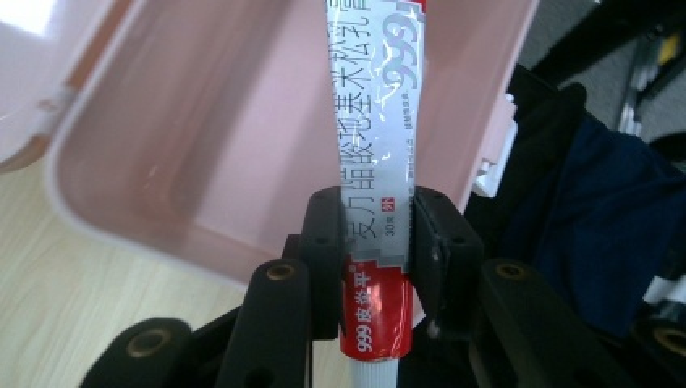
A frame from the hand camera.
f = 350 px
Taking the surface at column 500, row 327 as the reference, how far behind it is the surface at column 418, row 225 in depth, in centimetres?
3.2 cm.

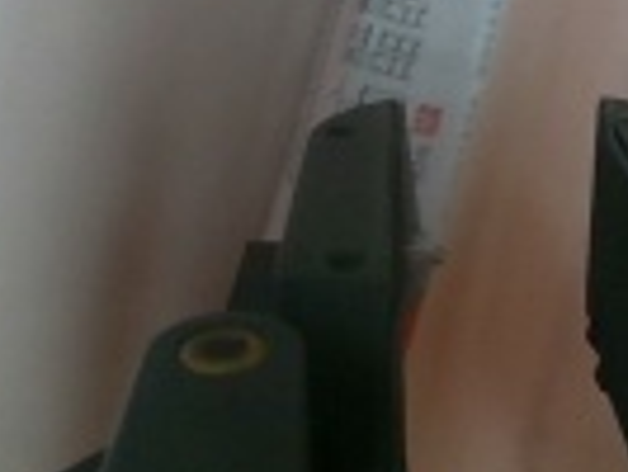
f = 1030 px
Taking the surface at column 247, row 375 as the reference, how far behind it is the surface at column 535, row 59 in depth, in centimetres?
5.9 cm.

